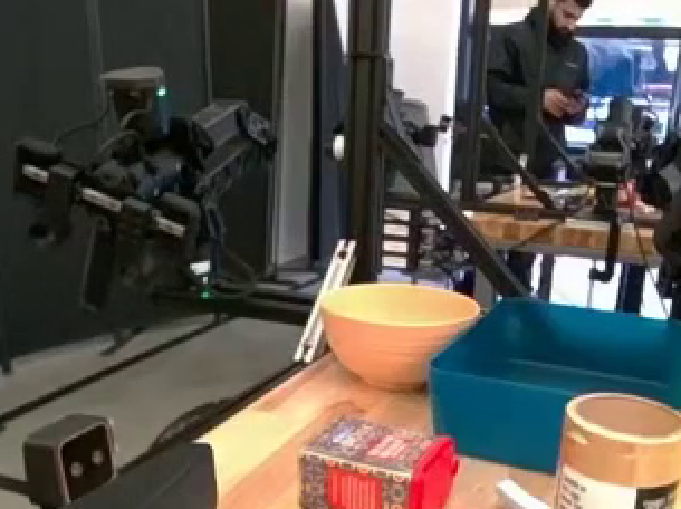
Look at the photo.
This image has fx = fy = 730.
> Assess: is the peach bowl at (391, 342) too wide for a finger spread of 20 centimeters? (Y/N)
N.
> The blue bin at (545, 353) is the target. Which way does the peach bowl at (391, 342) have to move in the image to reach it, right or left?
Right.
